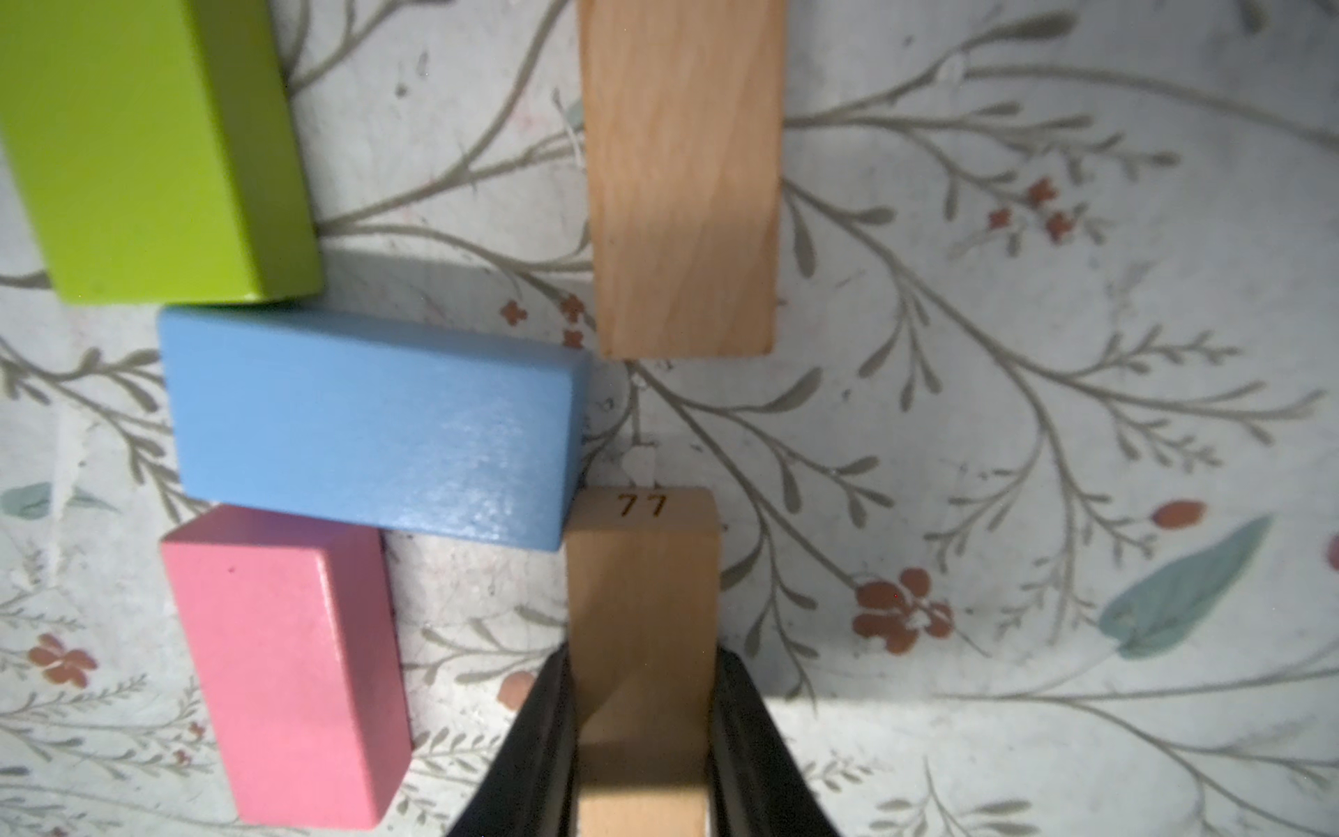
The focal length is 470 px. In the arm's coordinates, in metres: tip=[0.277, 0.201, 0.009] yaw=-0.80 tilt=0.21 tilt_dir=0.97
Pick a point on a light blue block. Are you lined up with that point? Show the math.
Light blue block: at (370, 427)
Going straight down, the gripper lands at: (653, 677)
Gap right in the image ≈ -0.042 m
Gap up in the image ≈ 0.053 m
Image right, in the arm's axes = (cos(yaw), sin(yaw)) = (cos(-0.80), sin(-0.80)) = (0.697, -0.717)
Image up, in the arm's axes = (-sin(yaw), cos(yaw)) = (0.717, 0.697)
Move = gap right × image right + gap up × image up = -0.042 × (0.697, -0.717) + 0.053 × (0.717, 0.697) = (0.009, 0.067) m
New position = tip + move = (0.277, 0.201) + (0.009, 0.067) = (0.286, 0.268) m
Distance to move = √(0.009² + 0.067²) = 0.068 m
Lined up (within 0.02 m)? 0.068 ≥ 0.02, so no
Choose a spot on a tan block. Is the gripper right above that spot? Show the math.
Tan block: at (640, 579)
Going straight down, the gripper lands at: (653, 677)
Gap right in the image ≈ -0.003 m
Gap up in the image ≈ 0.029 m
Image right, in the arm's axes = (cos(yaw), sin(yaw)) = (cos(-0.80), sin(-0.80)) = (0.697, -0.717)
Image up, in the arm's axes = (-sin(yaw), cos(yaw)) = (0.717, 0.697)
Move = gap right × image right + gap up × image up = -0.003 × (0.697, -0.717) + 0.029 × (0.717, 0.697) = (0.019, 0.022) m
New position = tip + move = (0.277, 0.201) + (0.019, 0.022) = (0.296, 0.223) m
Distance to move = √(0.019² + 0.022²) = 0.029 m
Lined up (within 0.02 m)? 0.029 ≥ 0.02, so no
